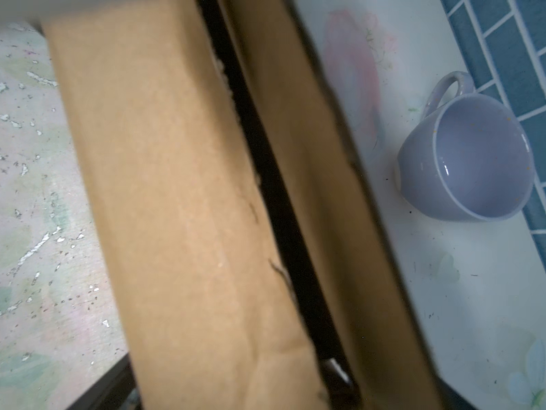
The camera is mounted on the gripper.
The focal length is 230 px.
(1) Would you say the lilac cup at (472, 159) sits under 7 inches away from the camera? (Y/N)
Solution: N.
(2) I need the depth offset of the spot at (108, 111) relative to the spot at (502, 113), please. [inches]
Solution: -7.4 inches.
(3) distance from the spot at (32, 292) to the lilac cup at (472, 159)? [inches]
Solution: 18.5 inches.
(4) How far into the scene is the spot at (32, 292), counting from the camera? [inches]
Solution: 7.4 inches.
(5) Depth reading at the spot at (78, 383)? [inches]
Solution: 7.3 inches.
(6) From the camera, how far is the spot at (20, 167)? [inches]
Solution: 7.9 inches.
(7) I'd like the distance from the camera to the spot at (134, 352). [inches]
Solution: 2.2 inches.
